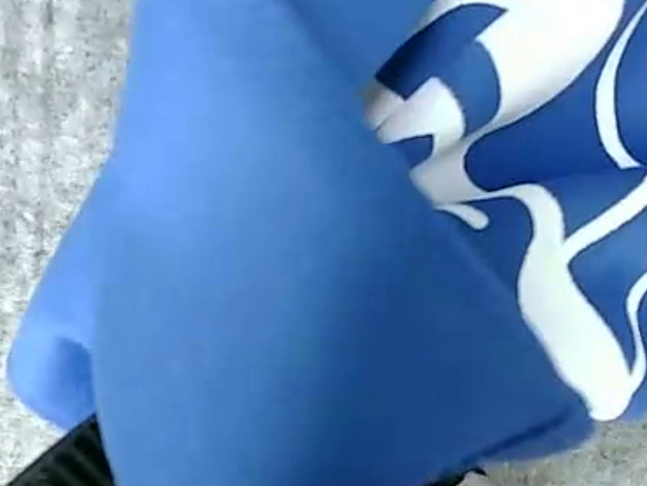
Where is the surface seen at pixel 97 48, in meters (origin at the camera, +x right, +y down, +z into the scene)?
(-0.042, -0.036, 0.146)

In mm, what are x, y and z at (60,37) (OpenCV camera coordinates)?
(-48, -38, 144)

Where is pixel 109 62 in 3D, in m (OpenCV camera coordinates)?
(-0.040, -0.034, 0.148)

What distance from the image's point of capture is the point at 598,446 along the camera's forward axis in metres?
0.232

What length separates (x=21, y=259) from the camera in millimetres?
168

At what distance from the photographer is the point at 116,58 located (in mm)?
148

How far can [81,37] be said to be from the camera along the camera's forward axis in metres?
0.145

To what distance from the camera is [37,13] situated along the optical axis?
0.141m

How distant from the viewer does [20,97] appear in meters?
0.149

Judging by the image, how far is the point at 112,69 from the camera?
0.487ft

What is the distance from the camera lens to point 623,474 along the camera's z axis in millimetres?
240

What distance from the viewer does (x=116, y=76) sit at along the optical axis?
149 mm
